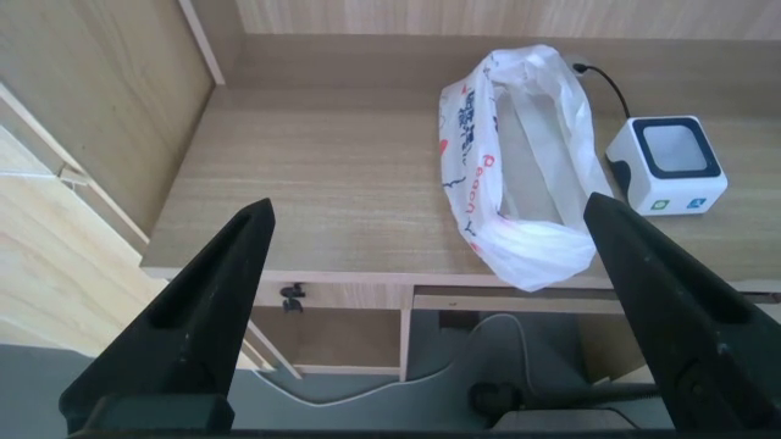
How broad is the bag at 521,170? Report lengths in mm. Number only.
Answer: 184
